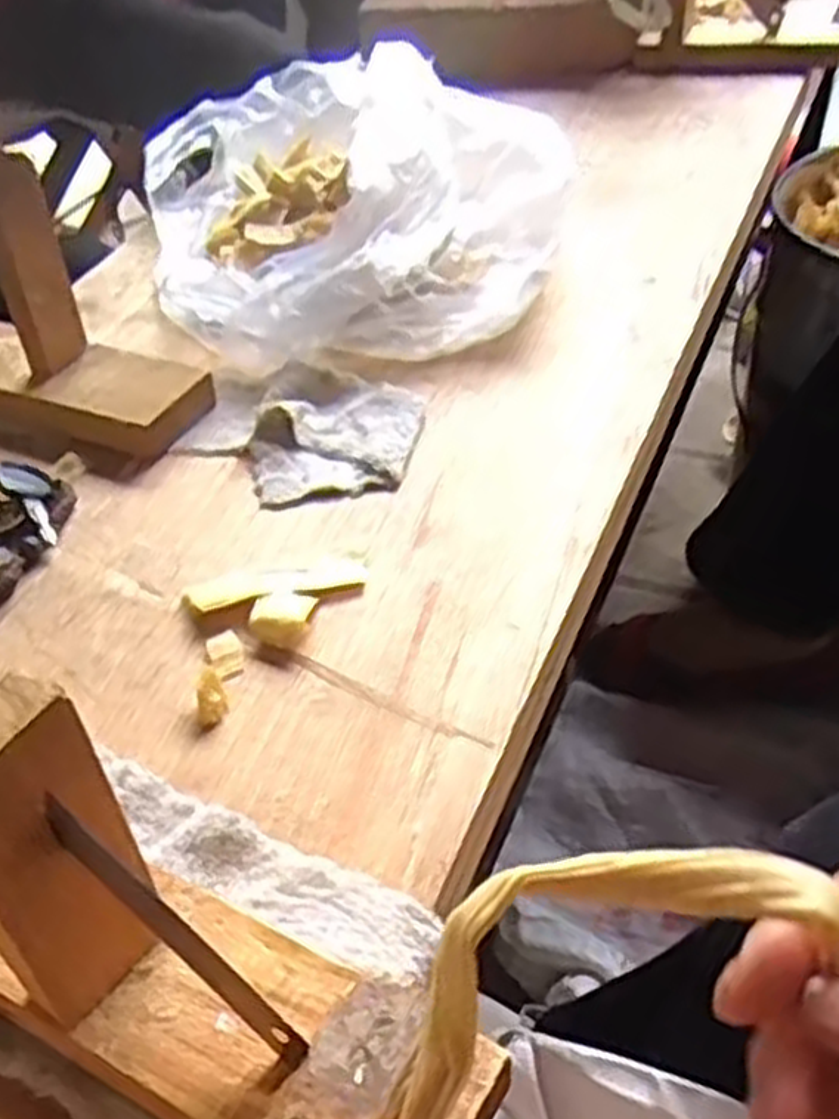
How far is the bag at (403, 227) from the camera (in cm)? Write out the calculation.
Opposite edges: (145, 185), (570, 185)
Real size ≈ 26.3 cm
Apparent size = 570 − 145 = 425 px
Focal length ≈ 1100 px
Depth = focal length × real size / apparent size = 1100 × 26.3 / 425 = 68.1 cm
